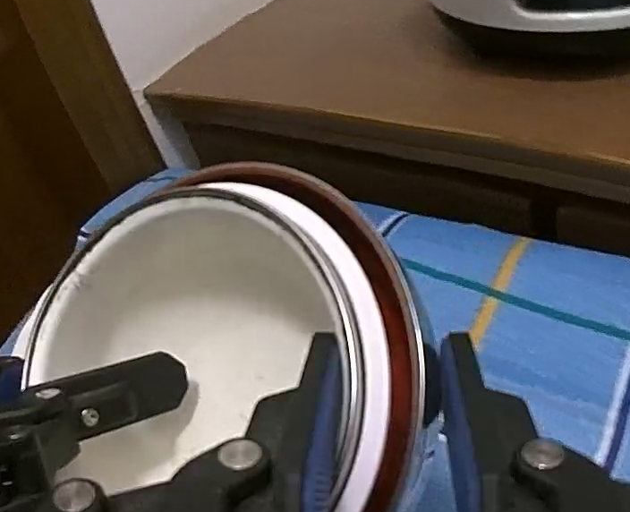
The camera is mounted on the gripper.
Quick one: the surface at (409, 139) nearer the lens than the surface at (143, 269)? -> no
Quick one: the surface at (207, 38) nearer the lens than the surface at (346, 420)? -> no
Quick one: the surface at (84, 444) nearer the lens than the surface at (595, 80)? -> yes
